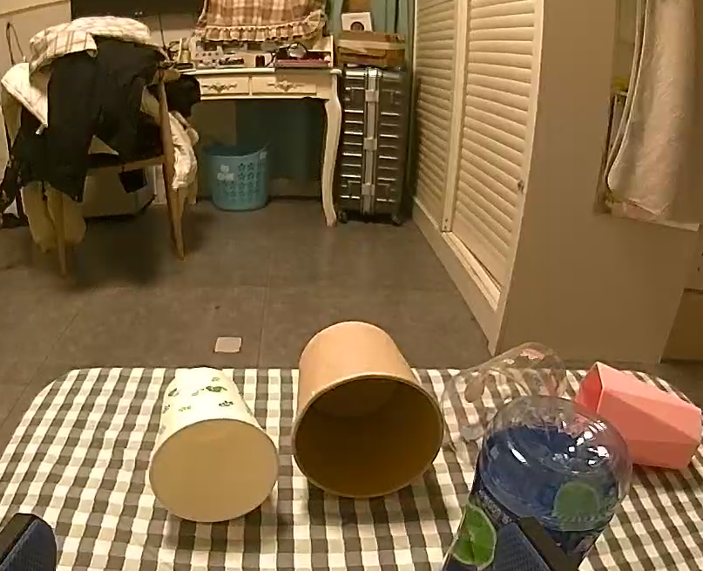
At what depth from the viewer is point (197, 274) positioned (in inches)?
73.37

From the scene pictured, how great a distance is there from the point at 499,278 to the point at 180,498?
57.12 inches

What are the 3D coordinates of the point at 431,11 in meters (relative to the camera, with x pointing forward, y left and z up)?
(2.191, -0.394, 1.242)

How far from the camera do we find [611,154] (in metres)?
1.25

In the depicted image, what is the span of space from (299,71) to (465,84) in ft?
2.37

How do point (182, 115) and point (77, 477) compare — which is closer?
point (77, 477)

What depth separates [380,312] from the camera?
1.69 m

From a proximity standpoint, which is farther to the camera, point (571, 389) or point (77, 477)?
point (571, 389)

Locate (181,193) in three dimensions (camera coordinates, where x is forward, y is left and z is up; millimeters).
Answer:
(1956, 634, 361)

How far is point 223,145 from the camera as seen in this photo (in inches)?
103.80

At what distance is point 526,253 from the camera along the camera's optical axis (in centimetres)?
134.3

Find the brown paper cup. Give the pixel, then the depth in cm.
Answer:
(366,425), 35.8 cm

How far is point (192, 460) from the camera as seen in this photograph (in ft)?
0.86

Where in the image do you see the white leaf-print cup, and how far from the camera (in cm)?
[213, 456], 26.7 cm

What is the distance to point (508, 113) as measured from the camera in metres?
1.50

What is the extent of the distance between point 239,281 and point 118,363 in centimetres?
60.2

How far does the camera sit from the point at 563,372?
37.2 cm

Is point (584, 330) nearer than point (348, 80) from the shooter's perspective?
Yes

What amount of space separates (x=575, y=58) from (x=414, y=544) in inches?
48.22
